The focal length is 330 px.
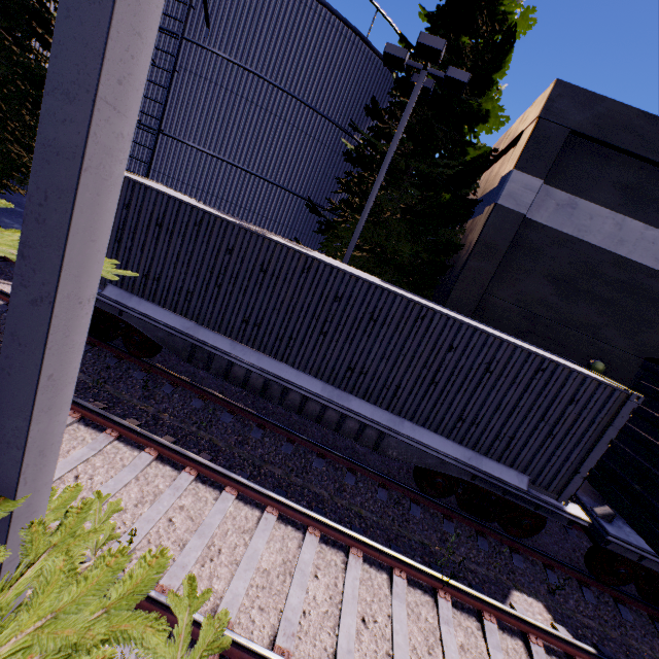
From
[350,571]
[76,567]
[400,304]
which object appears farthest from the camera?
[400,304]

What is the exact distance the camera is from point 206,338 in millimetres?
7277

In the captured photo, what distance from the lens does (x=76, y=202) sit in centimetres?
107

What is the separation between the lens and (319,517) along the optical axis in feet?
18.2

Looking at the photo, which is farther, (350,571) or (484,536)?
(484,536)

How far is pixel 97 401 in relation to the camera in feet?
21.4

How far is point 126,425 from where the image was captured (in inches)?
227

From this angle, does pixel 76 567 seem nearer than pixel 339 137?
Yes

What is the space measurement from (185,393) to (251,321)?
244cm

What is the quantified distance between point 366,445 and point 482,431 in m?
2.44

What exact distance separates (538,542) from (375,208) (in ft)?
33.2

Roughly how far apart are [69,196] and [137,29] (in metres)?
0.56

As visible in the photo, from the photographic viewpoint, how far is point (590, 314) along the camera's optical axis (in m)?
10.4

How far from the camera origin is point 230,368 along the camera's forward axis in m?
7.37

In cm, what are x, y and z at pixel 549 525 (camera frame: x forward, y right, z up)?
(873, 582, -520)

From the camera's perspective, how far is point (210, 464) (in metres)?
5.68

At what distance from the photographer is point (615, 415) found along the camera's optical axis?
6.34 meters

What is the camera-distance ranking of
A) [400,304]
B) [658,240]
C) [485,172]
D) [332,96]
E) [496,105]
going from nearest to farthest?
[400,304]
[658,240]
[496,105]
[332,96]
[485,172]

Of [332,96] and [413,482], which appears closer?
[413,482]

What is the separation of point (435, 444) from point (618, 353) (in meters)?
8.01

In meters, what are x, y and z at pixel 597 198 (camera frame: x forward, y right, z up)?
(9.74, 7.93, 3.88)

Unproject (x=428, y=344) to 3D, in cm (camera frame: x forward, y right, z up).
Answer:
(670, 202, -30)

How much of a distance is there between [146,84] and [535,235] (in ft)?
46.5
